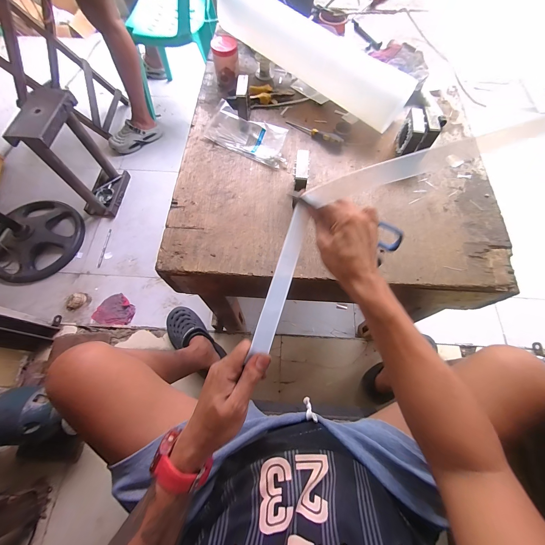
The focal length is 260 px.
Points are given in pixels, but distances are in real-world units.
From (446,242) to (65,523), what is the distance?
3.918 ft

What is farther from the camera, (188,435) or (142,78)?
(142,78)

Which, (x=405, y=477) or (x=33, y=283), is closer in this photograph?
(x=405, y=477)

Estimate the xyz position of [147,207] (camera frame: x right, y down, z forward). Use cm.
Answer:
(-62.0, -32.2, 128.2)

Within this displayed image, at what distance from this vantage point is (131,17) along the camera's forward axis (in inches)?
46.69

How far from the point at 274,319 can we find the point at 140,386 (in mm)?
252

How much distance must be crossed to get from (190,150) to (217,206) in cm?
16.9

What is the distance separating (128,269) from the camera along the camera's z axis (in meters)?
1.181

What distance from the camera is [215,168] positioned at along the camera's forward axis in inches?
21.60

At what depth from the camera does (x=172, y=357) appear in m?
0.587

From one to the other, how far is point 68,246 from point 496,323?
1.955 m

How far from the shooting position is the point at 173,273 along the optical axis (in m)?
0.464

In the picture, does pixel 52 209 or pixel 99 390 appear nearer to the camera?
pixel 99 390

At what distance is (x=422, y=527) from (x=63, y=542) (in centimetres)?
92.2

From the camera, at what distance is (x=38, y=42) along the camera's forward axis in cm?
126.9

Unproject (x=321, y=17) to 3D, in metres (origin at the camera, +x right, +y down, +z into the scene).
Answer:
(0.140, -0.734, 0.748)

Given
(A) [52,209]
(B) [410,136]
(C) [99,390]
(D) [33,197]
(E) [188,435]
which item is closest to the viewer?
(E) [188,435]

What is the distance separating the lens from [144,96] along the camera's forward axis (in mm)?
1366

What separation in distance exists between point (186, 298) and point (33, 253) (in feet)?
2.471

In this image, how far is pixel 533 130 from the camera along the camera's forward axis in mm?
1497

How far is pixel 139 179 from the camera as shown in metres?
1.342

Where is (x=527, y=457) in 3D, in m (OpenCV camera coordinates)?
(0.469, 0.340, 0.477)

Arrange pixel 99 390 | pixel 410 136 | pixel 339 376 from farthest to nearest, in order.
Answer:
pixel 339 376 → pixel 410 136 → pixel 99 390
